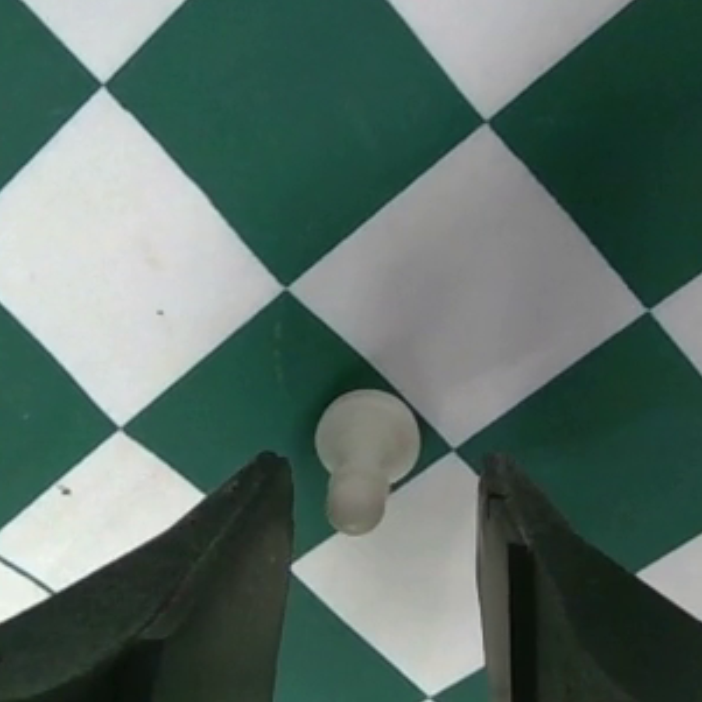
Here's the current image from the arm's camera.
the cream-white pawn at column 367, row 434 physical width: 1.5 centimeters
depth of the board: 13.2 centimeters
